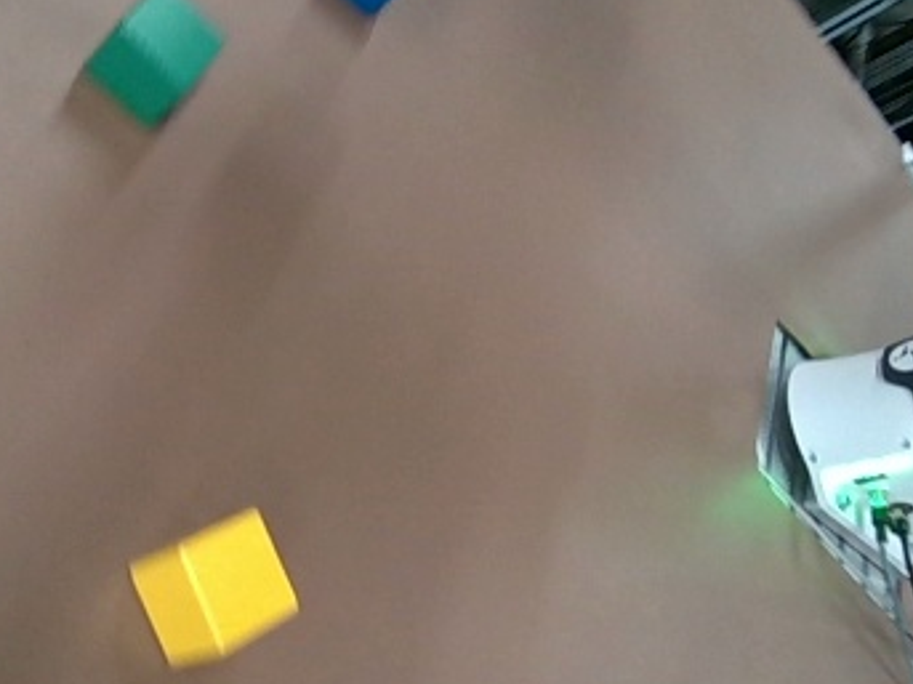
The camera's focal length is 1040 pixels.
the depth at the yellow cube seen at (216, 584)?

around 47.1 cm

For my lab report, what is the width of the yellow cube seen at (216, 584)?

around 6.9 cm

